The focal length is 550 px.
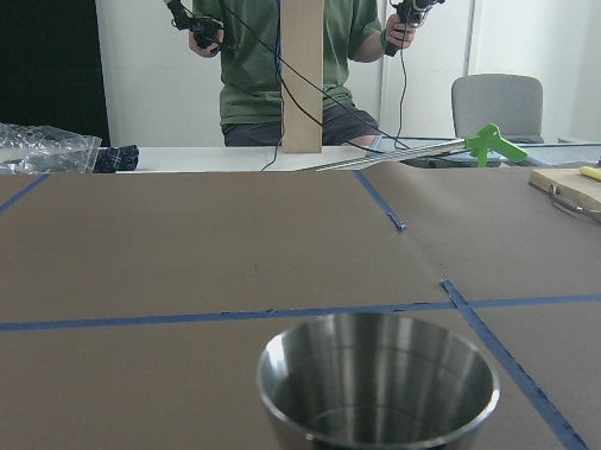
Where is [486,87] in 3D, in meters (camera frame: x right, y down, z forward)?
(0.751, -0.557, 2.215)

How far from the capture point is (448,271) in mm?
441

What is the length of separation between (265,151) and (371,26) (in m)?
0.613

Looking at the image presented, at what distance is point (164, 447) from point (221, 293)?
0.159m

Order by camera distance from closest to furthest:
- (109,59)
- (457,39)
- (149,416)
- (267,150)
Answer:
1. (149,416)
2. (267,150)
3. (109,59)
4. (457,39)

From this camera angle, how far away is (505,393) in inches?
11.42

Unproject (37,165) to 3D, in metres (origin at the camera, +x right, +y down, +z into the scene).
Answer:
(-0.438, -0.099, 0.944)

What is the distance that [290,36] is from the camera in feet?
4.173

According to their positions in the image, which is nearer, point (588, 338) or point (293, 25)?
point (588, 338)

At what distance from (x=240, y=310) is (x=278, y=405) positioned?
0.738 feet

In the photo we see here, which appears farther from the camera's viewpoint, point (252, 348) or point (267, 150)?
point (267, 150)

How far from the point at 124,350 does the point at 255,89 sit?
1.396m

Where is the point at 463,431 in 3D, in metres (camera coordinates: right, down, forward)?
(0.040, 0.051, 0.133)

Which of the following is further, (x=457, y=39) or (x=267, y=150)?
(x=457, y=39)

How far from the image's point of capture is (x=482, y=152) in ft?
3.541

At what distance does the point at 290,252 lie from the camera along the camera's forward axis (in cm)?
48.0

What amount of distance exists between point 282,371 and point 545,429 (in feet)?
0.556

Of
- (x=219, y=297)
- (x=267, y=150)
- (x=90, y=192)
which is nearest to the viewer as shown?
(x=219, y=297)

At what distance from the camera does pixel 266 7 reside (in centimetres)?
152.3

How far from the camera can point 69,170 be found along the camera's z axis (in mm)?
974

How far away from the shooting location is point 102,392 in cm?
29.5

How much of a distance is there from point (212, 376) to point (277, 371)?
15.7 cm

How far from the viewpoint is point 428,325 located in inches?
6.68
